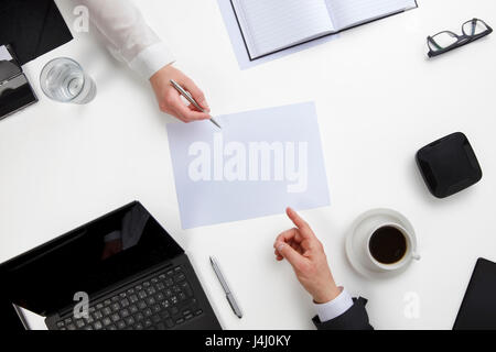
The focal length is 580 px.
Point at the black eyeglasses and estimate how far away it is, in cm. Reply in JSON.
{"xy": [456, 40], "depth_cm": 120.6}
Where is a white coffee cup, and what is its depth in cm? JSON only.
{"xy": [373, 261], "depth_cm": 109.5}
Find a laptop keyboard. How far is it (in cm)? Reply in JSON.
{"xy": [142, 306], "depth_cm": 111.2}
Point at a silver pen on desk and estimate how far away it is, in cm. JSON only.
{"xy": [226, 288], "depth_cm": 115.1}
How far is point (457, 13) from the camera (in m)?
1.222
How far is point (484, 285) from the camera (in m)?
1.162
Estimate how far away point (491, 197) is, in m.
1.192
